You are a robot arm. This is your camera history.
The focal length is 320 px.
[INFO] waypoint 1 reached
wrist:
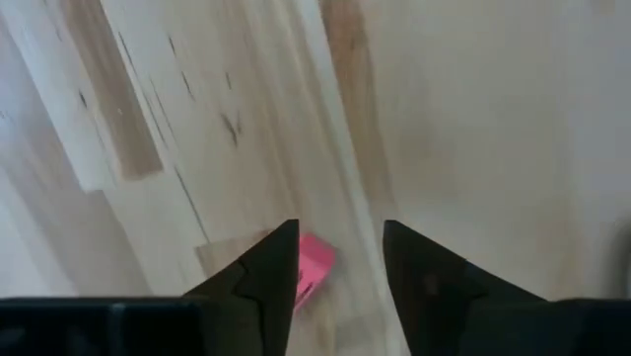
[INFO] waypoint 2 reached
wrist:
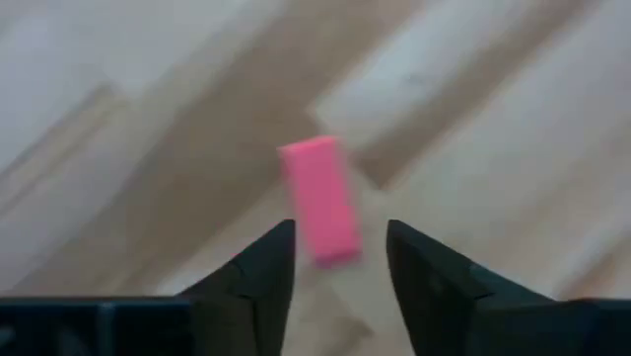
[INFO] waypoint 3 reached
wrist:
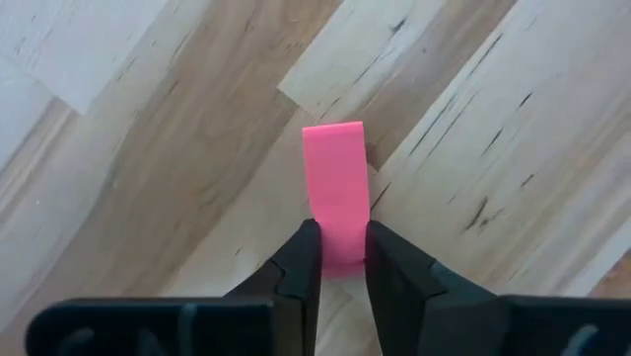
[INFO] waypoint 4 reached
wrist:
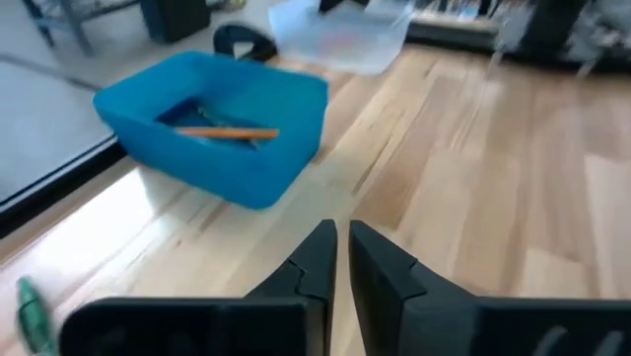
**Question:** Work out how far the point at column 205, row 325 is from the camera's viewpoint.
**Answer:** Approx. 3.4 centimeters

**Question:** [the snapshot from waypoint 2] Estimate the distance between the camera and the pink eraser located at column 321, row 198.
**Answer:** Approx. 12.2 centimeters

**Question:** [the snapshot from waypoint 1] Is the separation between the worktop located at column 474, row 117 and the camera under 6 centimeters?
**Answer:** No

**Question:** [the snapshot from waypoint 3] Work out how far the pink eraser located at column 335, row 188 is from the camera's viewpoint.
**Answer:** Approx. 9.8 centimeters

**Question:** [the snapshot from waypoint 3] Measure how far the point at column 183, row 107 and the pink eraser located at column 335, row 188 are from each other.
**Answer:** Approx. 5.4 centimeters

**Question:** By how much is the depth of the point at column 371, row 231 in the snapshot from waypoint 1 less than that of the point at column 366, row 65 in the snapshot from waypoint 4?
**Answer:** 28.9 centimeters

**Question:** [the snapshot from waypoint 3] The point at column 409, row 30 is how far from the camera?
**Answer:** Approx. 10.1 centimeters

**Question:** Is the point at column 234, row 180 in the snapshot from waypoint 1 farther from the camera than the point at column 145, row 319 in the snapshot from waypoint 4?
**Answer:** Yes

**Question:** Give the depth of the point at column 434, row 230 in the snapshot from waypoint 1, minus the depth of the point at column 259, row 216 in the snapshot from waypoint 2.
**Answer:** 2.7 centimeters

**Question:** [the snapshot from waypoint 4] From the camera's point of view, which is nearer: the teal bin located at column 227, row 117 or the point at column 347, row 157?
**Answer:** The point at column 347, row 157

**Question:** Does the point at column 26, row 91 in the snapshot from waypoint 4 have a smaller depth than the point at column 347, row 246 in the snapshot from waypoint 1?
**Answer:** No

